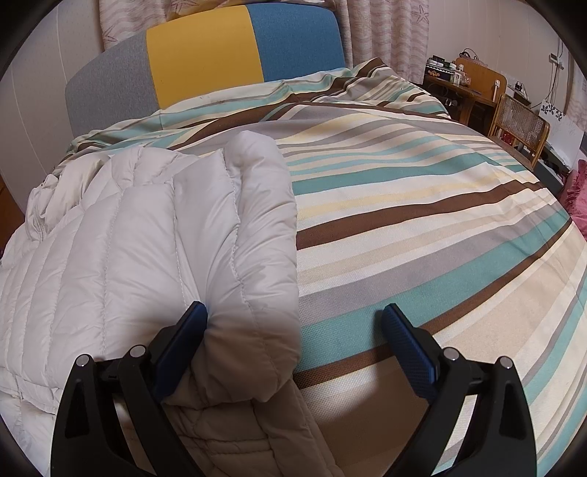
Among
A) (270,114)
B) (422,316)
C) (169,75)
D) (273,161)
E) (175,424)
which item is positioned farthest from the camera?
(169,75)

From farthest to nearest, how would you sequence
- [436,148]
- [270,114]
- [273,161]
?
[270,114]
[436,148]
[273,161]

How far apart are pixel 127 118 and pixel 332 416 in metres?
0.899

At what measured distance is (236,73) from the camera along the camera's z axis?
596 millimetres

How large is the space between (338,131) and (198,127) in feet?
0.696

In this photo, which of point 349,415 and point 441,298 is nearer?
point 349,415

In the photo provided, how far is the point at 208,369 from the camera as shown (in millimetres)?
83

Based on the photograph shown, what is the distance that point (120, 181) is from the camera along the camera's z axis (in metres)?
0.161

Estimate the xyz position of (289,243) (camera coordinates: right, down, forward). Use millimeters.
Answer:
(-2, -1, 115)

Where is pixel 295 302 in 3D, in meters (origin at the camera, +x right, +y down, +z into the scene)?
(0.001, 0.025, 0.098)

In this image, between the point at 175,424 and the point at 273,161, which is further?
the point at 273,161

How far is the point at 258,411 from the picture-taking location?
0.268 feet

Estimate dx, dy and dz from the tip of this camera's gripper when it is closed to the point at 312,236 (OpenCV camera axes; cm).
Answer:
(1.2, -4.3, 2.1)

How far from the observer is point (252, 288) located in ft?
0.319

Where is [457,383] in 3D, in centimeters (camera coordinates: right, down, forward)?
(5.2, 4.3, 4.7)

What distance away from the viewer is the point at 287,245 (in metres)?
0.113

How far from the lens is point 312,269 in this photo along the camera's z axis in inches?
5.29

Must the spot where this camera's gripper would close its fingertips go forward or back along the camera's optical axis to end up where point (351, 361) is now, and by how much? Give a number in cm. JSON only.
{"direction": "back", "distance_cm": 3.1}

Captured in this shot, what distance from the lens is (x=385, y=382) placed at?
8.9 cm

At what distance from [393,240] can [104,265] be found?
188mm

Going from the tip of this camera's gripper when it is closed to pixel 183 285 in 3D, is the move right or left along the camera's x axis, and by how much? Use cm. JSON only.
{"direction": "left", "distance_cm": 6.2}

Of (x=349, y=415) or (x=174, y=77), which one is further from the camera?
(x=174, y=77)

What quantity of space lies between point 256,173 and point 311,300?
0.081 m

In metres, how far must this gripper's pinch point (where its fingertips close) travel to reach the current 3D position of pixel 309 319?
0.016

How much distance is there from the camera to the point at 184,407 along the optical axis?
8.0cm

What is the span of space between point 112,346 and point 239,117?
29.9cm

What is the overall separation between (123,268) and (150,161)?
0.401 feet
